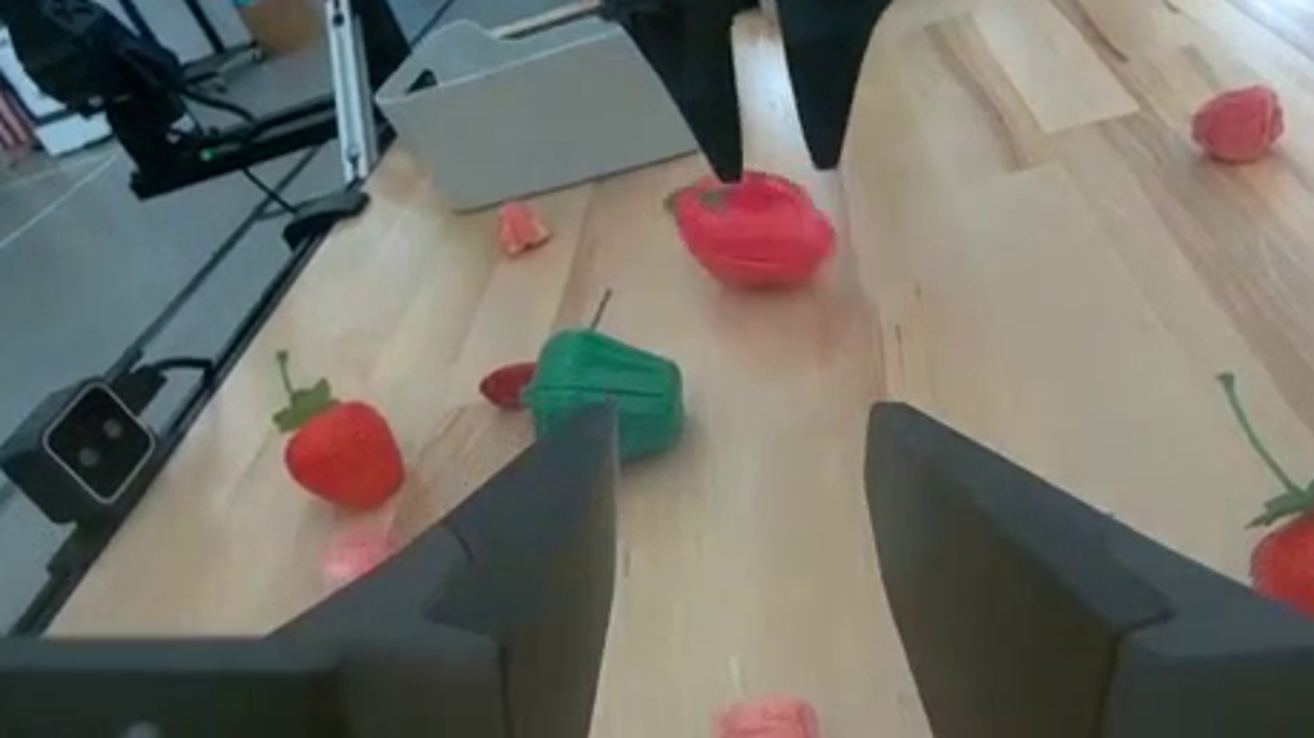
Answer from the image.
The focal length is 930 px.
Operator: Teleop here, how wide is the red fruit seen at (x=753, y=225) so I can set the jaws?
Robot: 63 millimetres.
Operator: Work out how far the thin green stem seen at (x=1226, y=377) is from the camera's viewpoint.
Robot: 270 millimetres.
